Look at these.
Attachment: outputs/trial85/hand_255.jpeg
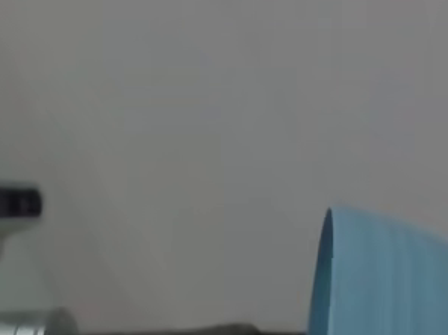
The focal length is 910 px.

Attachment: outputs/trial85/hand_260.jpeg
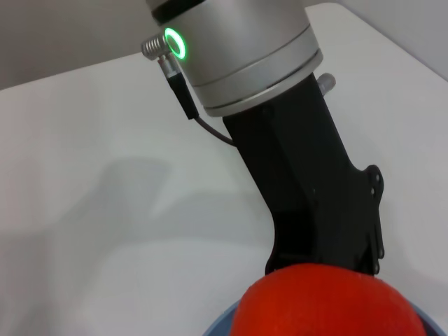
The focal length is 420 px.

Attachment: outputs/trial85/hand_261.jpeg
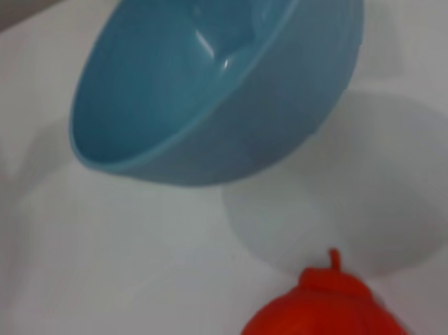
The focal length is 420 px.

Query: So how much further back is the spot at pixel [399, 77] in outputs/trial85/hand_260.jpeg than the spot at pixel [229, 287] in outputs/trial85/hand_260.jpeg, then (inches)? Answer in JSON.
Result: {"answer_in": 7.1}
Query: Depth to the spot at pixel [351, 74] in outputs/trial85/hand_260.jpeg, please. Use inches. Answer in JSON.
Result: {"answer_in": 22.0}
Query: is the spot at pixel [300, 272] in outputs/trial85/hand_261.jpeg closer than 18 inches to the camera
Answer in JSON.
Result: {"answer": true}
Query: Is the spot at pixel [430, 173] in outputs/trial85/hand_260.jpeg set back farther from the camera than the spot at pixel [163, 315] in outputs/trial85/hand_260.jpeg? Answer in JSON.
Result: {"answer": true}
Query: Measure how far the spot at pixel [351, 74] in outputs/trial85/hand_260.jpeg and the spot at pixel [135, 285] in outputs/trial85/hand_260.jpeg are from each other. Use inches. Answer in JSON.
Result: {"answer_in": 14.9}
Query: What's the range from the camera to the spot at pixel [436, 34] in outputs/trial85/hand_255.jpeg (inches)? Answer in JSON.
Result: {"answer_in": 25.3}
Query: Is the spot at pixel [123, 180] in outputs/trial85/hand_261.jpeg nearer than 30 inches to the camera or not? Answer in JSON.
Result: {"answer": true}
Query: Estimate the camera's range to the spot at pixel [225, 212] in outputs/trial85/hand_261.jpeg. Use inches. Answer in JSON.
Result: {"answer_in": 10.8}
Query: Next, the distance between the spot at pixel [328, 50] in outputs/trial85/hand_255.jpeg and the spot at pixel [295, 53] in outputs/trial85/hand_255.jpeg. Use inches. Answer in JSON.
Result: {"answer_in": 1.1}
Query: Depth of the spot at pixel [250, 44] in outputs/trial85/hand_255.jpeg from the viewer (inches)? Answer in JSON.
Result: {"answer_in": 28.7}
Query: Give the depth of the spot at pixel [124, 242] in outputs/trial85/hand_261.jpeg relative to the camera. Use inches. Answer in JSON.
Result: {"answer_in": 11.2}
